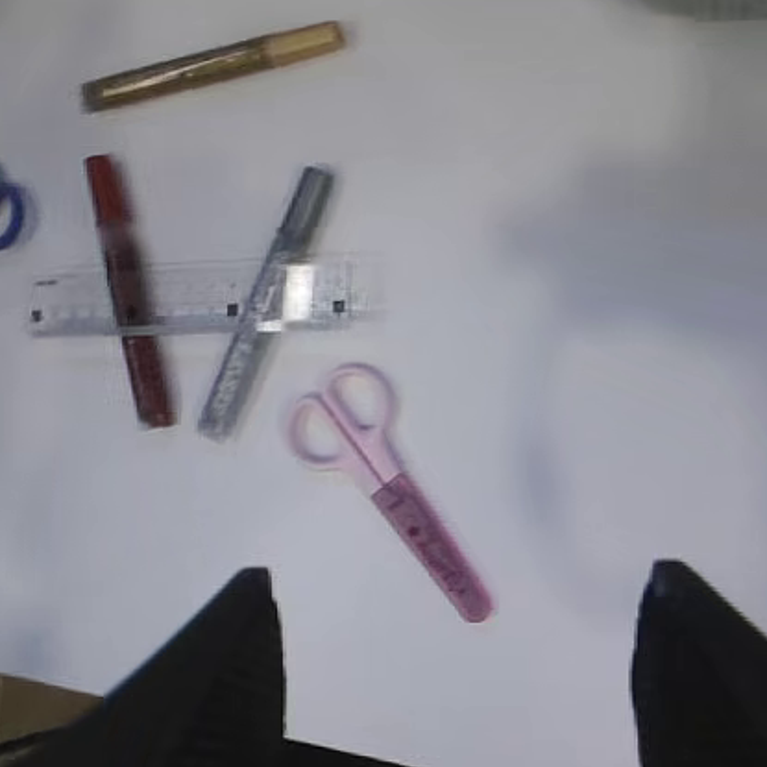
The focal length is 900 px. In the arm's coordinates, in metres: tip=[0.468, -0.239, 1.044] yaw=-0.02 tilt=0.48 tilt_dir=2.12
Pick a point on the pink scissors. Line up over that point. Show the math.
Pink scissors: pixel (387, 486)
Spot straight below the gripper: (612, 445)
Error right in the image ≈ -0.096 m
Error up in the image ≈ -0.019 m
Image right, in the arm's axes = (cos(yaw), sin(yaw)) = (cos(-0.02), sin(-0.02)) = (1.000, -0.020)
Image up, in the arm's axes = (-sin(yaw), cos(yaw)) = (0.020, 1.000)
Move = error right × image right + error up × image up = -0.096 × (1.000, -0.020) + (-0.019) × (0.020, 1.000) = (-0.096, -0.017) m
New position = tip + move = (0.468, -0.239) + (-0.096, -0.017) = (0.372, -0.256) m
Length of the move = √((-0.096)² + (-0.017)²) = 0.097 m
Lined up before the move (within 0.02 m)? 0.097 ≥ 0.02, so no
